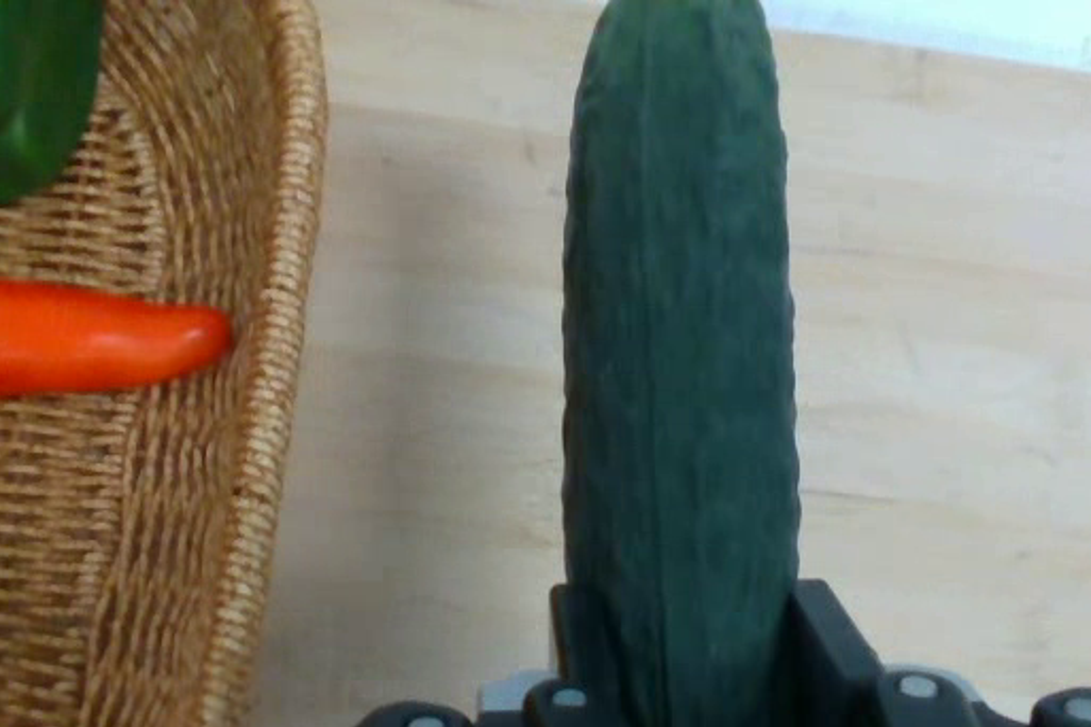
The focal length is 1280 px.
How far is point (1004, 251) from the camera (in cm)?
37.0
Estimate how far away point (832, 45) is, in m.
0.385
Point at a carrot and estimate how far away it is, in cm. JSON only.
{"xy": [9, 339], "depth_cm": 30.9}
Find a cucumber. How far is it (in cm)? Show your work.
Pixel: (683, 404)
Endpoints: (564, 430), (794, 423)
Size in the image = √((794 − 564)² + (430 − 423)²) = 230 px
Real size ≈ 3.3 cm
Depth = focal length × real size ÷ size in the image = 1280 × 3.3 ÷ 230 = 18.4 cm
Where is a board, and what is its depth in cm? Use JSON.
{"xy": [955, 360], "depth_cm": 35.9}
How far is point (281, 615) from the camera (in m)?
0.325
